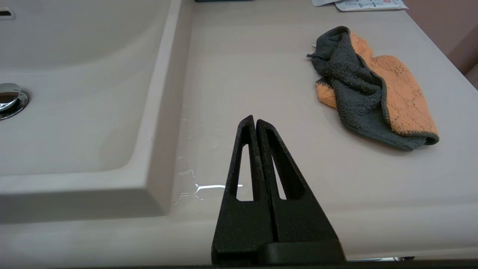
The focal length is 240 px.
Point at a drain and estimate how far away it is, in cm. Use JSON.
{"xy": [14, 96], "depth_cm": 37.8}
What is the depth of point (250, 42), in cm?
35.1
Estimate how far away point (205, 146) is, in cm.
26.1
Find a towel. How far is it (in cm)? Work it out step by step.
Pixel: (367, 86)
Edge pixels: (308, 54), (437, 134)
Size in pixels = √((437 − 308)² + (134 − 54)²) = 152 px
Real size ≈ 17.4 cm
Distance = focal length × real size / size in pixels = 240 × 17.4 / 152 = 27.5 cm
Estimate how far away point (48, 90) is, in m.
0.40
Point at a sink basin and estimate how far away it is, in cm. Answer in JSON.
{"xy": [88, 141], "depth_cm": 30.3}
